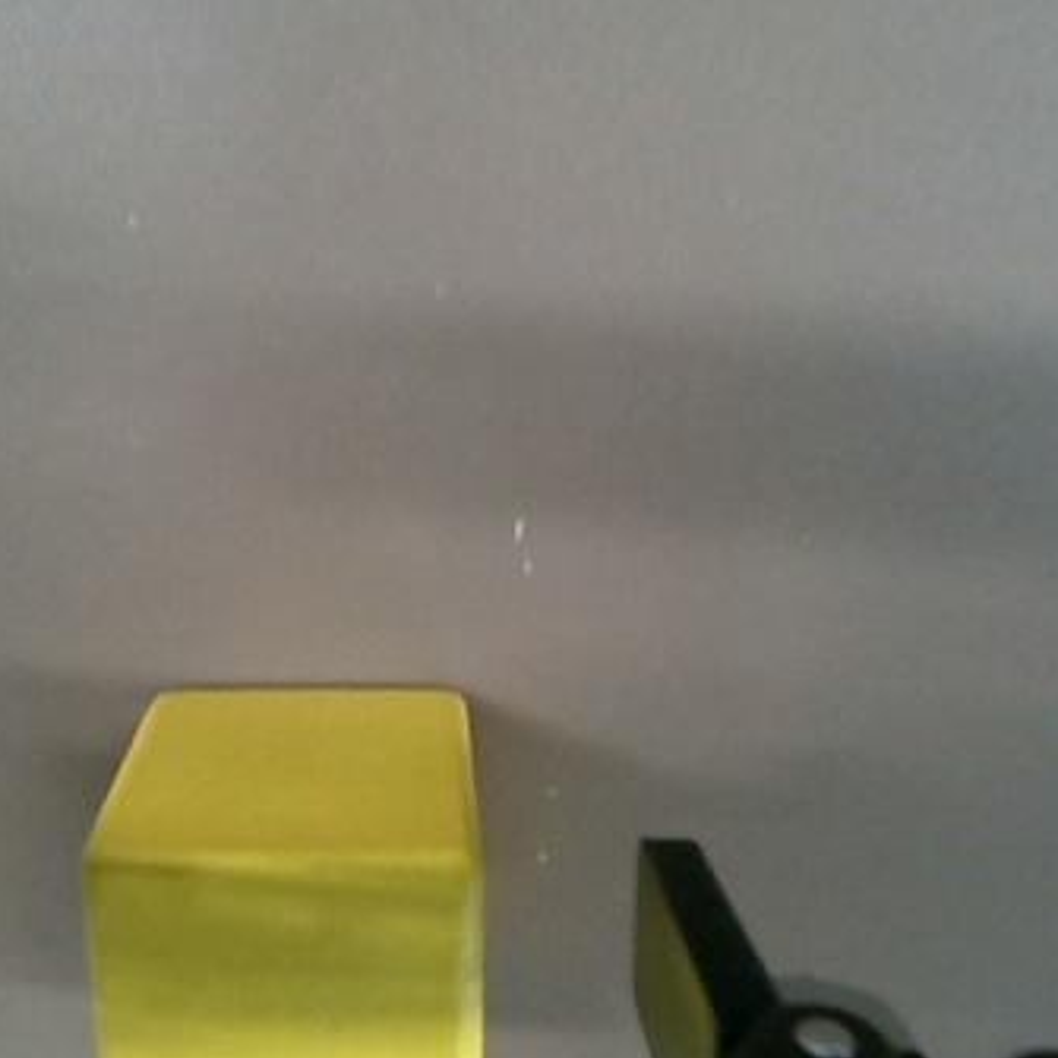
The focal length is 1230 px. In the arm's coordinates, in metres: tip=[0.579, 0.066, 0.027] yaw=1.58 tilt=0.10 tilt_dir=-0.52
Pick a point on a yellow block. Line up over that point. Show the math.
Yellow block: pixel (288, 933)
Going straight down, the gripper lands at: (312, 876)
Error right in the image ≈ -0.001 m
Error up in the image ≈ 0.002 m
Image right, in the arm's axes = (cos(yaw), sin(yaw)) = (cos(1.58), sin(1.58)) = (-0.009, 1.000)
Image up, in the arm's axes = (-sin(yaw), cos(yaw)) = (-1.000, -0.009)
Move = error right · image right + error up · image up = -0.001 · (-0.009, 1.000) + 0.002 · (-1.000, -0.009) = (-0.002, -0.001) m
New position = tip + move = (0.579, 0.066) + (-0.002, -0.001) = (0.577, 0.065) m
Length of the move = √((-0.002)² + (-0.001)²) = 0.002 m
Already lined up (within 0.02 m)? 0.002 < 0.02, so yes
